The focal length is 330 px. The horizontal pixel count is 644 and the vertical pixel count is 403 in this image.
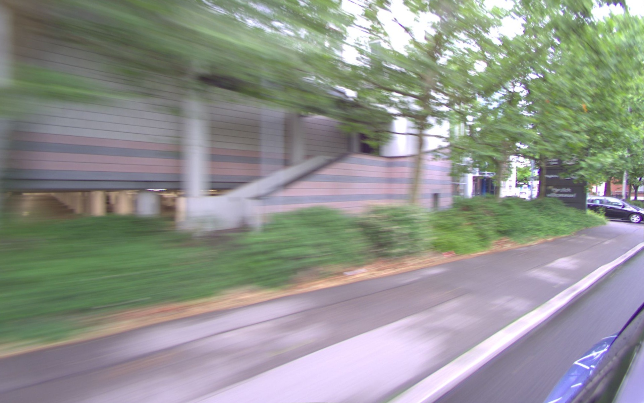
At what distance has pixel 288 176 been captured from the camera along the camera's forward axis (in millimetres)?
13784

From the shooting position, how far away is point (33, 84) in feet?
9.15

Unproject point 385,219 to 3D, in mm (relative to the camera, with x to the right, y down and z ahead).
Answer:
(1319, 414, 6456)

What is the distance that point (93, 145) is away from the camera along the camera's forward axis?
33.8 ft

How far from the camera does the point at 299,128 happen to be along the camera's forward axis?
14.8 meters

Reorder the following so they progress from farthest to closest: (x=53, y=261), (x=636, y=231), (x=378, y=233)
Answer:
(x=636, y=231) > (x=378, y=233) > (x=53, y=261)

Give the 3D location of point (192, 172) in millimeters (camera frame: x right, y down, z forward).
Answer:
(-4123, -792, 10995)

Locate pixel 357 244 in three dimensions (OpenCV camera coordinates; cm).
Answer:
(72, 81, 599)

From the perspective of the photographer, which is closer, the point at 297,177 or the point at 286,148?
the point at 297,177

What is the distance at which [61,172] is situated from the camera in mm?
9827

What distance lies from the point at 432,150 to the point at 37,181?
16.8 m

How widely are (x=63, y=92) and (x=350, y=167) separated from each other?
11.4m

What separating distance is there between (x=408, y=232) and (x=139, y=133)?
939cm

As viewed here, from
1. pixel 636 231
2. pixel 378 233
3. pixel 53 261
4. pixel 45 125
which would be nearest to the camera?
pixel 53 261

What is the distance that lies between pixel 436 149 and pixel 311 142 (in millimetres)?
7414

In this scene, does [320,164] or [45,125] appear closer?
[45,125]

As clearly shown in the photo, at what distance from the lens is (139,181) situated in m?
11.2

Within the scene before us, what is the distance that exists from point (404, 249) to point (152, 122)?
368 inches

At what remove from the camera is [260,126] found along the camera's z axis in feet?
46.4

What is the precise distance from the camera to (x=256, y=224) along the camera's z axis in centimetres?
508

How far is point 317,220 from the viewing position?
616 centimetres

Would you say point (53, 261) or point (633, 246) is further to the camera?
point (633, 246)

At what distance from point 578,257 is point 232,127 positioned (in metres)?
11.7
